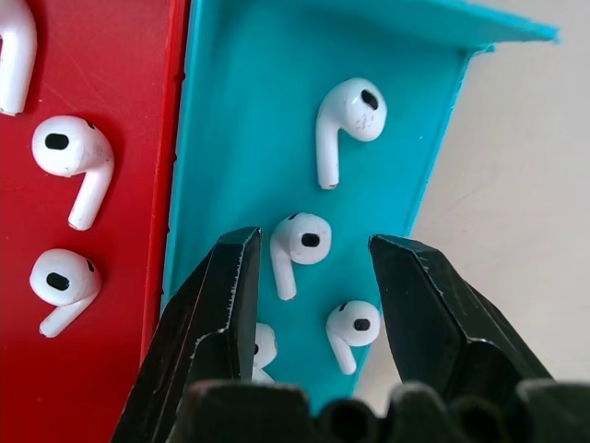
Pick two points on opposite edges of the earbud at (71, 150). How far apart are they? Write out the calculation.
Real span ≈ 2.4 cm
Edges: (54, 117), (100, 204)
Apparent span = sqrt((100 - 54)^2 + (204 - 117)^2) = 98 px
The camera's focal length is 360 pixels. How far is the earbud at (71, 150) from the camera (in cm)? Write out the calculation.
Distance = focal length * real span / apparent span = 360 * 2.4 / 98 = 8.8 cm
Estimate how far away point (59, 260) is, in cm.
10.1
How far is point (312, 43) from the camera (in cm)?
9.4
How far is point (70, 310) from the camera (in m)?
0.108
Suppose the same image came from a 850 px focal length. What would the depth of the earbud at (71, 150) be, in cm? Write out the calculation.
Distance = focal length * real span / apparent span = 850 * 2.4 / 98 = 20.8 cm
